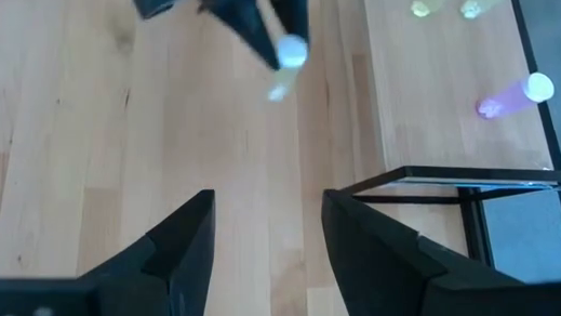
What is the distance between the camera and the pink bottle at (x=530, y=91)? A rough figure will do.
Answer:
The depth is 0.32 metres.
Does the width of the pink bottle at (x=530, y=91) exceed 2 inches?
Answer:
no
